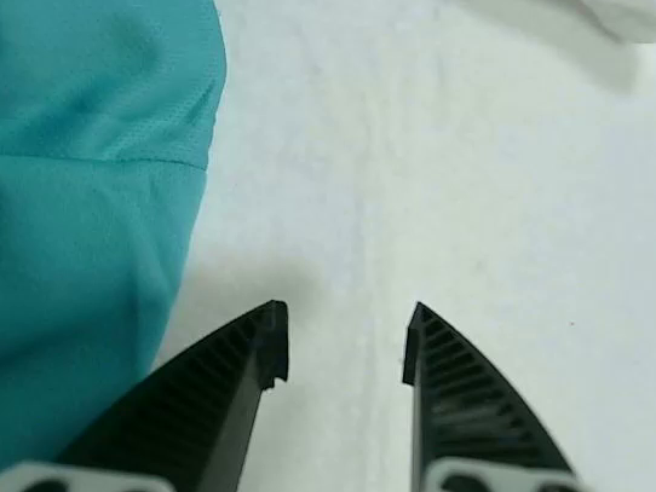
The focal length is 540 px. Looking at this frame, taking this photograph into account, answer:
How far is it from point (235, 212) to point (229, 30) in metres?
0.054

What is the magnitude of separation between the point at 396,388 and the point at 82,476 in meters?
0.099

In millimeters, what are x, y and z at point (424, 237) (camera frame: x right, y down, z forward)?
(30, -3, 168)

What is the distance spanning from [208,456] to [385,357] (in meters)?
0.082

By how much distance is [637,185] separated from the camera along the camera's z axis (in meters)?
0.196

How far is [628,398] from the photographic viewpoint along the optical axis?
181 millimetres

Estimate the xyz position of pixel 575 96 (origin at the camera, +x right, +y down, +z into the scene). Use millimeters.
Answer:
(87, -53, 194)

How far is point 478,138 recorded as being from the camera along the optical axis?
17.9 cm

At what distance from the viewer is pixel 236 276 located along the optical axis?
149 mm

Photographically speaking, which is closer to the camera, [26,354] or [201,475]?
[201,475]

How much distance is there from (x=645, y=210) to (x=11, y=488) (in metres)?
0.203

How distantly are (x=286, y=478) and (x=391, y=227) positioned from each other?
7.6cm

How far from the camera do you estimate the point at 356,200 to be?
0.533 feet

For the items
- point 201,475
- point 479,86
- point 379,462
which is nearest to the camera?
point 201,475

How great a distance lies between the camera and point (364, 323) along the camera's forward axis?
0.158 metres

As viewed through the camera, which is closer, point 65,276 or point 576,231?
point 65,276

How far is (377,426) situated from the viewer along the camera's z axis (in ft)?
0.506

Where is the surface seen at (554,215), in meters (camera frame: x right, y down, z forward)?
(0.076, -0.010, 0.184)

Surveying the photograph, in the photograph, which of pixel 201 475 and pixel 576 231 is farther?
pixel 576 231

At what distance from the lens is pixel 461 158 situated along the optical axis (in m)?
0.176

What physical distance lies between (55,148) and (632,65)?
198mm

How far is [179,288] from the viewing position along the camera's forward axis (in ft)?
0.472

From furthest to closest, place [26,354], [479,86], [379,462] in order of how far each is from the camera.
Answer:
[479,86] > [379,462] > [26,354]
